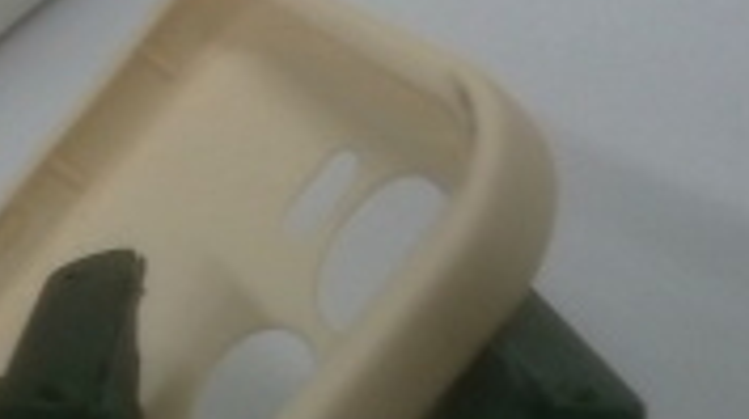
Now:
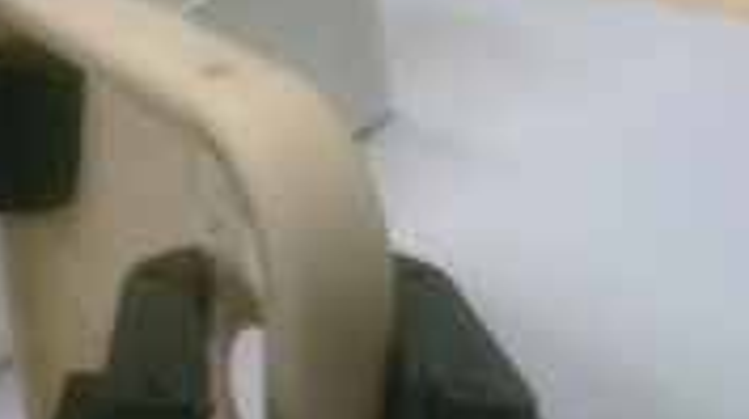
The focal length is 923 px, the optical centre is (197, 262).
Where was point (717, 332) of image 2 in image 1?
[638, 9]
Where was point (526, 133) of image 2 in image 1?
out of view
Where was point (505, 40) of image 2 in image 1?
out of view
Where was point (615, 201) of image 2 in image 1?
out of view
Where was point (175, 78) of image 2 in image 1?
moved
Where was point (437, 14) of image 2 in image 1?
out of view
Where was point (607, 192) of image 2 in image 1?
out of view
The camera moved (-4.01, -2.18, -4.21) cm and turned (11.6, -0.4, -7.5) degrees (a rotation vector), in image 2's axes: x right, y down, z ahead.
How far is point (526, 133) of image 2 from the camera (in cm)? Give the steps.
Match in image 1: out of view, so can't triangulate
Depth ≈ 36.4 cm
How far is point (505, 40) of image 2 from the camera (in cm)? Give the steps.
Match in image 1: out of view, so can't triangulate
Depth ≈ 42.0 cm
